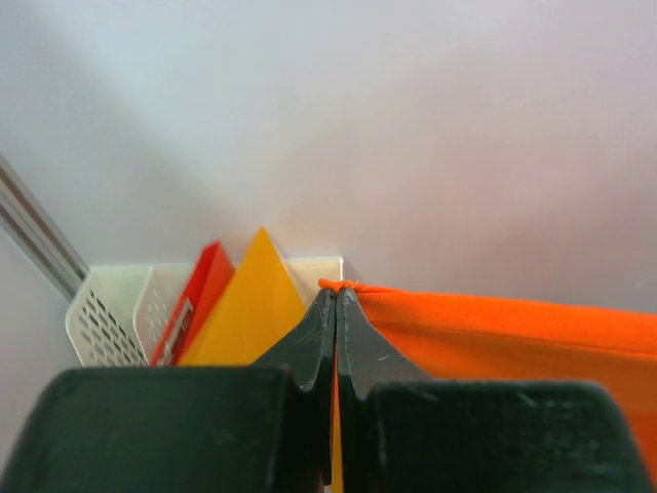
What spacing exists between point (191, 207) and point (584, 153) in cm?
42.1

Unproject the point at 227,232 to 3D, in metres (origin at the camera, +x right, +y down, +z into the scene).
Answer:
(-0.125, -0.017, 0.471)

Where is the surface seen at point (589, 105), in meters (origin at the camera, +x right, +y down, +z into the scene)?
(0.239, -0.132, 0.370)

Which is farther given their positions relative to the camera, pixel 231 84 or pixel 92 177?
pixel 92 177

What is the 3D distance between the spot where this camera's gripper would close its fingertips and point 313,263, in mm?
359

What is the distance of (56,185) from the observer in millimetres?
415

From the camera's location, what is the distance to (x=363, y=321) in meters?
0.109

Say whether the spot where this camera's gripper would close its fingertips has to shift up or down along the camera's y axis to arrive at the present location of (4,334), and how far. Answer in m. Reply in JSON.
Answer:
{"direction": "down", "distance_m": 0.071}

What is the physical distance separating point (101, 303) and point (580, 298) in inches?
26.76

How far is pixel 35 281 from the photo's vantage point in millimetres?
448

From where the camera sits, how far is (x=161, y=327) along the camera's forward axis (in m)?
0.509

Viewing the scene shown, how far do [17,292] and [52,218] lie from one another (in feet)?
0.284

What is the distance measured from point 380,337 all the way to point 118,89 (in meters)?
0.355

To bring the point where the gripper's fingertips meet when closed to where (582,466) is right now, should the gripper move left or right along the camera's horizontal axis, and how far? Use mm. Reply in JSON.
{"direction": "right", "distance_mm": 17}

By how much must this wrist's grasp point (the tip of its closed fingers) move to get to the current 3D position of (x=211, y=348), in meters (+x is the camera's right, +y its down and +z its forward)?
(-0.098, 0.061, 0.168)

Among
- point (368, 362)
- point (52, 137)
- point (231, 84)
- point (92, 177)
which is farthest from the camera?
point (92, 177)

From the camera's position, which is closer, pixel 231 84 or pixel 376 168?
pixel 231 84

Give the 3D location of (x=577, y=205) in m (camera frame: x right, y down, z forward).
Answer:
(0.283, -0.048, 0.462)

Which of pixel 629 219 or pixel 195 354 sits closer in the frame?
pixel 195 354

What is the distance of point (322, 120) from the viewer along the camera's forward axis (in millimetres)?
372

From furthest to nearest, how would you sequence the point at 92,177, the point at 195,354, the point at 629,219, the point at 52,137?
the point at 629,219 → the point at 92,177 → the point at 52,137 → the point at 195,354

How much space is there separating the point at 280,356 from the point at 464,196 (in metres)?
0.402

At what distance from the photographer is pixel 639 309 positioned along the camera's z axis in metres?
0.623

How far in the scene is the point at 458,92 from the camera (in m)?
0.357

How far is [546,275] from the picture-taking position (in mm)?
552

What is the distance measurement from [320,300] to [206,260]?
35.6cm

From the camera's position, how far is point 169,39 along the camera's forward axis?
31.6 centimetres
